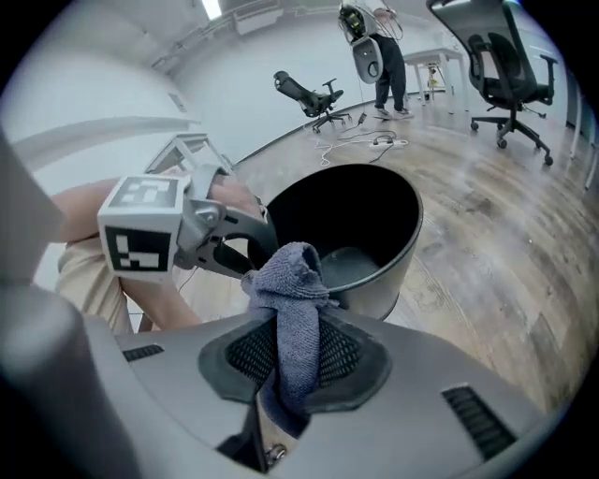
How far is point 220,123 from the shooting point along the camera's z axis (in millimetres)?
2550

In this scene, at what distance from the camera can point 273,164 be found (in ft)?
5.209

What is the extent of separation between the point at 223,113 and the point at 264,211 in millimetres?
3972

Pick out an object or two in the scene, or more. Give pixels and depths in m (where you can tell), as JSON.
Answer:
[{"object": "bin", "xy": [351, 248]}, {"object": "dark blue cloth", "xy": [292, 312], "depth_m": 0.085}]

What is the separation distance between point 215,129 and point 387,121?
139.02 inches

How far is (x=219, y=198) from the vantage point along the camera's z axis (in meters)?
0.127

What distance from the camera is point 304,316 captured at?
0.275 feet

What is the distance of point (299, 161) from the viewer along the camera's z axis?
3.972 ft

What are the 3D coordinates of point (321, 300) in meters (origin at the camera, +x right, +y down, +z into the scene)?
(0.017, 0.045, 0.093)

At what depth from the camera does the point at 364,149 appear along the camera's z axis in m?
0.831

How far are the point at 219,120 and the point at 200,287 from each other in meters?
3.776

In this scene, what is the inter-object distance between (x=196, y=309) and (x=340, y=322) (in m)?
0.725

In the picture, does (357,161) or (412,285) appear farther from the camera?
(357,161)

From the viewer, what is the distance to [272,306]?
0.092m

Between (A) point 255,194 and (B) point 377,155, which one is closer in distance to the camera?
(B) point 377,155

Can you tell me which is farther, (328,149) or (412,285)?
(328,149)

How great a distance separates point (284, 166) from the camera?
4.349ft

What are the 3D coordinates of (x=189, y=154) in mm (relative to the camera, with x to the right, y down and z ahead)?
(-867, -667, 888)
